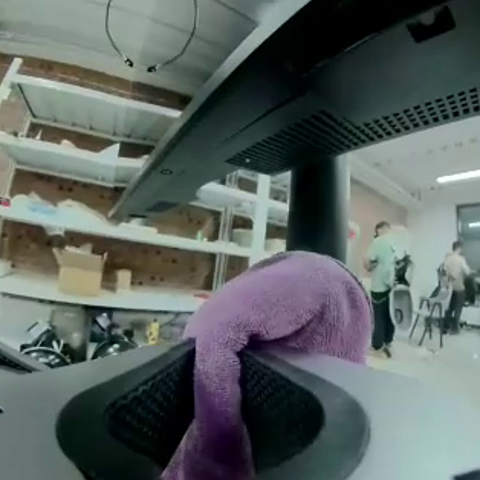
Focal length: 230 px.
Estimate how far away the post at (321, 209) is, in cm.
18.6
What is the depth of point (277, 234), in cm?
273.4
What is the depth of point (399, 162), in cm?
341.6
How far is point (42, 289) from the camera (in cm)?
113.6
